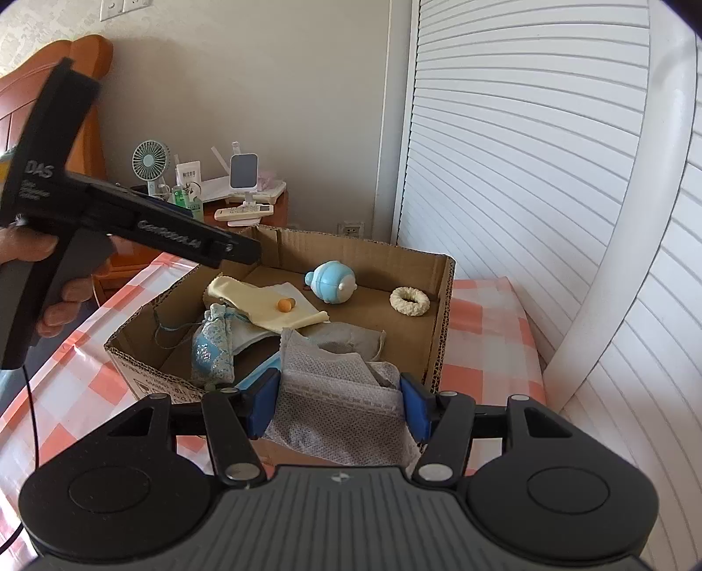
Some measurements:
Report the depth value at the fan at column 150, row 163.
24.8 in

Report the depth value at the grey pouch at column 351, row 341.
10.9 in

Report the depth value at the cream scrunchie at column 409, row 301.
14.5 in

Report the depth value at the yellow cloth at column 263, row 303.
11.9 in

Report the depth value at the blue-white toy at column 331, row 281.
13.1 in

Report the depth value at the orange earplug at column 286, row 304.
12.1 in

